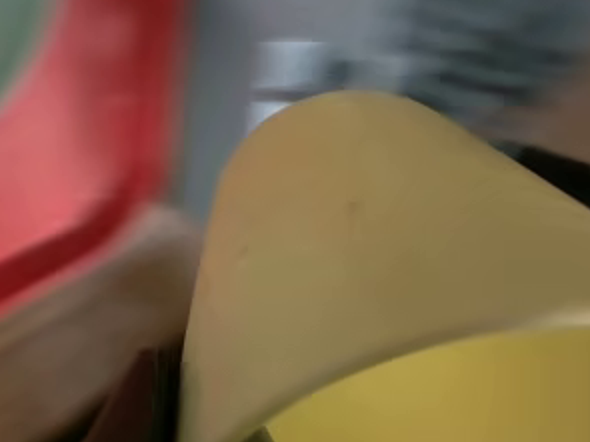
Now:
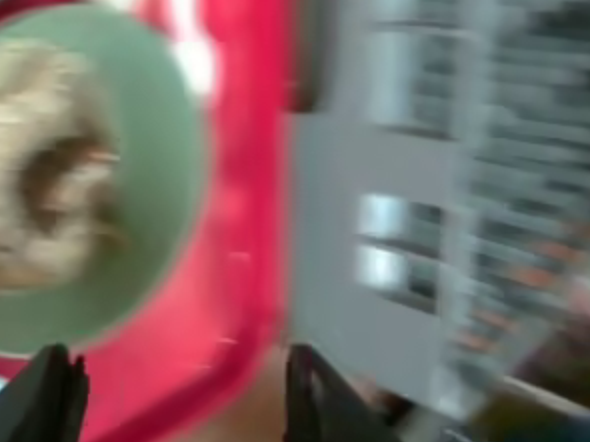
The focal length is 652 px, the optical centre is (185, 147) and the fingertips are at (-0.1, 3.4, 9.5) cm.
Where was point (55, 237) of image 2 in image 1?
out of view
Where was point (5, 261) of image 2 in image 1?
out of view
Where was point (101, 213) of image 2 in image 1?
out of view
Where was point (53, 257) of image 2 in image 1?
out of view
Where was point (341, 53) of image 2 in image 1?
out of view
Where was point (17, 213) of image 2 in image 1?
out of view
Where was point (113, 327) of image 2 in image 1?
out of view
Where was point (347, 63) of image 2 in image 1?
out of view
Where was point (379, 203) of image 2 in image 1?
[289, 47]
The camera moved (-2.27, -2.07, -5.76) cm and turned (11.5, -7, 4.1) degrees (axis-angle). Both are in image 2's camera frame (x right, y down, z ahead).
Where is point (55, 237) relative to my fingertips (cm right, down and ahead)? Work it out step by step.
In image 1: out of view, so can't triangulate
Depth ~ 24.2 cm
Right of the camera = (x - centre x) * depth / focal length = (55 - 185) * 24.2 / 652 = -4.8 cm
Down from the camera = (y - centre y) * depth / focal length = (237 - 147) * 24.2 / 652 = 3.3 cm
Offset = (right, down, depth) - fingertips = (-4.8, 3.3, 24.2) - (-0.1, 3.4, 9.5) = (-4.7, -0.1, 14.7) cm
Between the fingers? no
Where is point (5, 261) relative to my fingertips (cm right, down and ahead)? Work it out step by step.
In image 1: out of view, so can't triangulate
Depth ~ 23.4 cm
Right of the camera = (x - centre x) * depth / focal length = (5 - 185) * 23.4 / 652 = -6.5 cm
Down from the camera = (y - centre y) * depth / focal length = (261 - 147) * 23.4 / 652 = 4.1 cm
Offset = (right, down, depth) - fingertips = (-6.5, 4.1, 23.4) - (-0.1, 3.4, 9.5) = (-6.4, 0.7, 13.9) cm
Between the fingers? no
